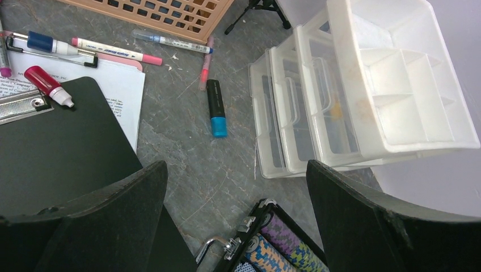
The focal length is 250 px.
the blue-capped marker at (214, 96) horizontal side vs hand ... left
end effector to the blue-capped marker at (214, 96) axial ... 0.243 m
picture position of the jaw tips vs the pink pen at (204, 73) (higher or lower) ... lower
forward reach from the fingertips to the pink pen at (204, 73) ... 0.277 m
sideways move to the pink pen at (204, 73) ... 0.060 m to the left
